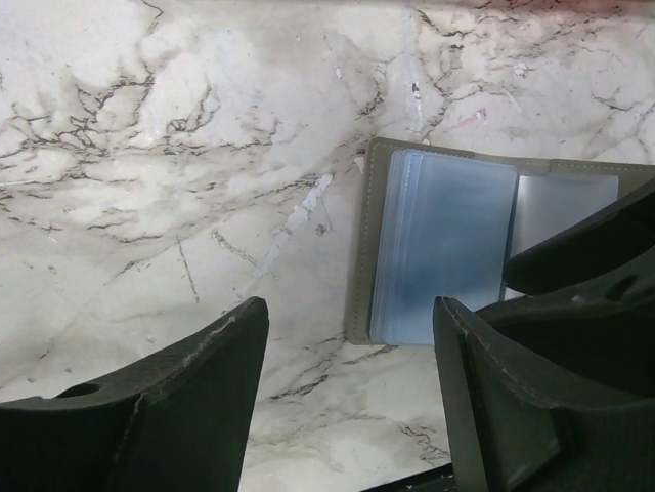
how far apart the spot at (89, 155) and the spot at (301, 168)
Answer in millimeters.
90 millimeters
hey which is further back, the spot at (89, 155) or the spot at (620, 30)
the spot at (620, 30)
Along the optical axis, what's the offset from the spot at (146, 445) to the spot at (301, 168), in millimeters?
145 millimeters
